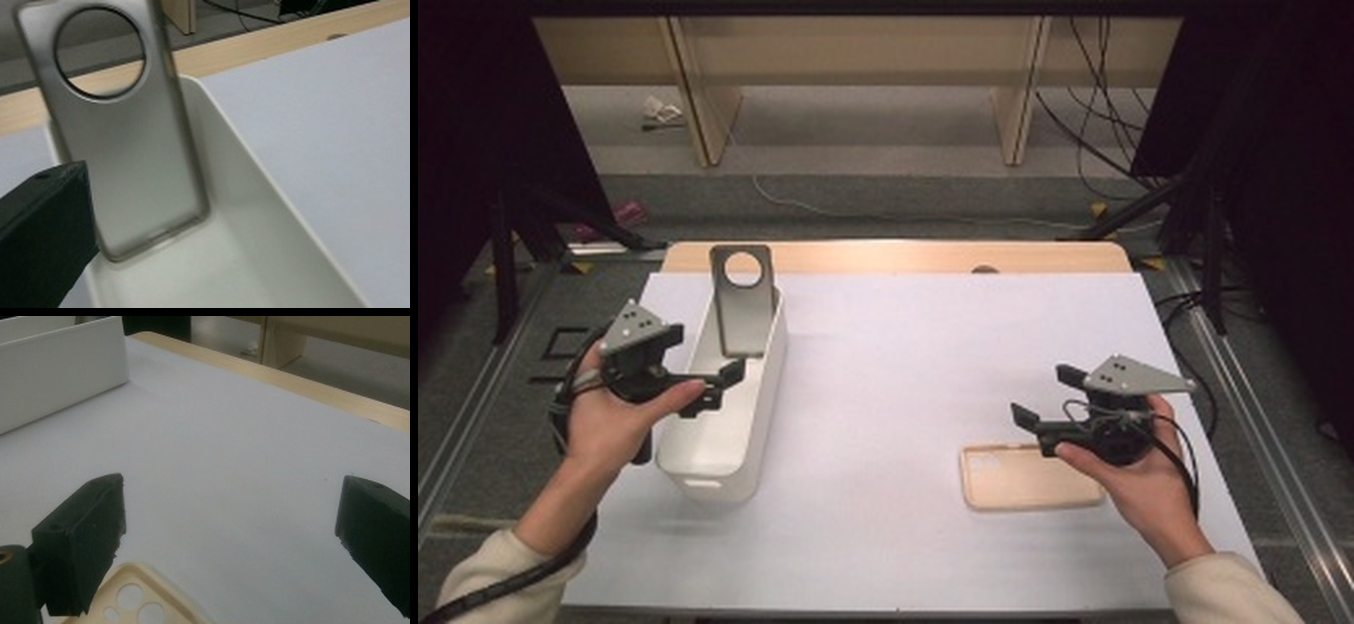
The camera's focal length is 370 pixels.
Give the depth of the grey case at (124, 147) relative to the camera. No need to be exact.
234 millimeters
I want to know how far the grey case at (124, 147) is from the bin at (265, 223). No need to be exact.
98 millimeters
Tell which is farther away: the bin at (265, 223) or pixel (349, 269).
Pixel (349, 269)
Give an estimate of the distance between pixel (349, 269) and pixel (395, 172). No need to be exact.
111 millimeters
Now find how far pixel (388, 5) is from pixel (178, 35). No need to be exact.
1331 millimeters
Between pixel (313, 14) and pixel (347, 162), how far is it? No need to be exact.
1329 millimeters
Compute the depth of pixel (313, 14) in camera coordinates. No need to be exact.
1468 millimeters
